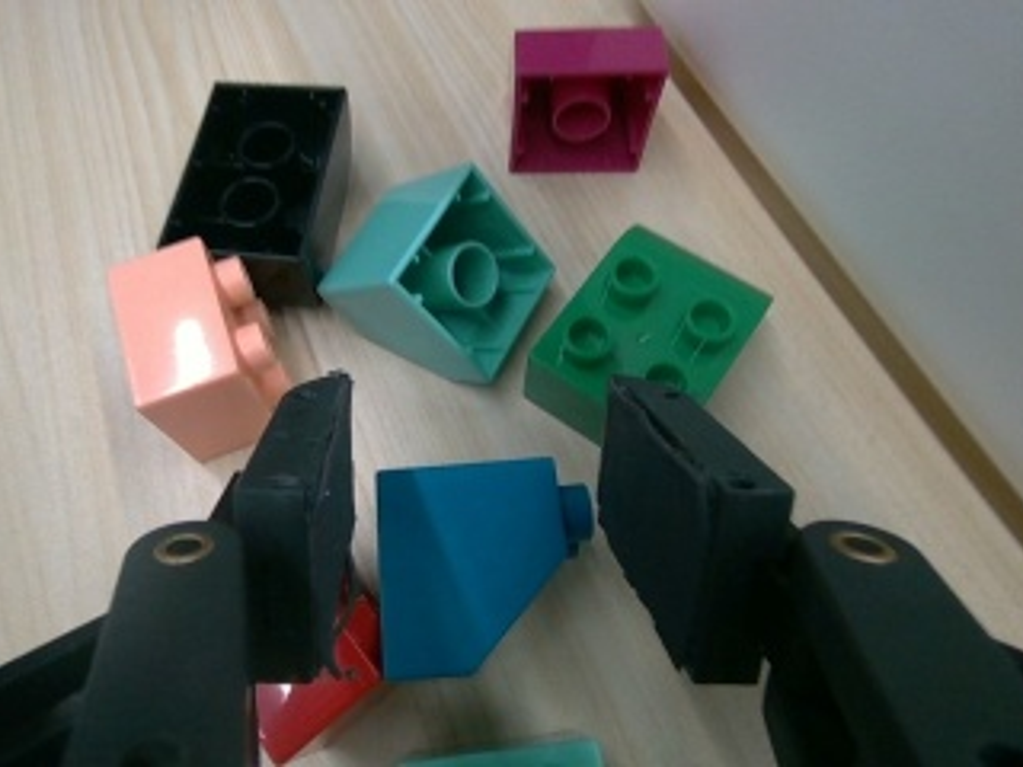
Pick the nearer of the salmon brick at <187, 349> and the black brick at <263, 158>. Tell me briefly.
the salmon brick

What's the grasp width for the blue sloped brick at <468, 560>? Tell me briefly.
About 2.6 cm.

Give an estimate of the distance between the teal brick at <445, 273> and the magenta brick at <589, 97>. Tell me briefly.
Straight line: 5.4 cm.

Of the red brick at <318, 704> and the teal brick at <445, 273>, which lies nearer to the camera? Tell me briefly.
the red brick

